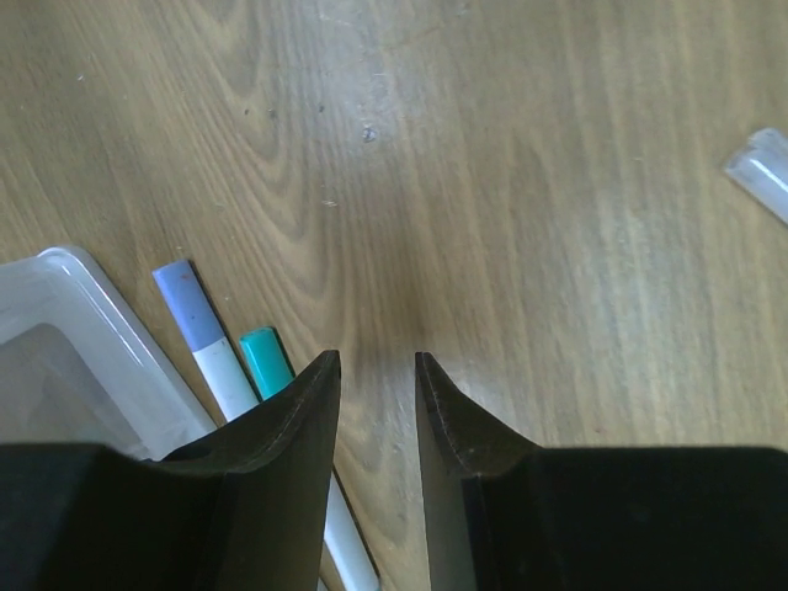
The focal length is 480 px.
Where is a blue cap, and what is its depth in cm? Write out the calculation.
Location: (179, 286)
Edges: (169, 264), (209, 345)
Size in the image = √((209 − 169)² + (345 − 264)²) = 90 px
Real size ≈ 3.0 cm
Depth = focal length × real size ÷ size in the image = 480 × 3.0 ÷ 90 = 16.0 cm
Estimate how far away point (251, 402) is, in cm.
17.6
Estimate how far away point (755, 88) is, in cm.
13.1
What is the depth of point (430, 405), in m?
0.099
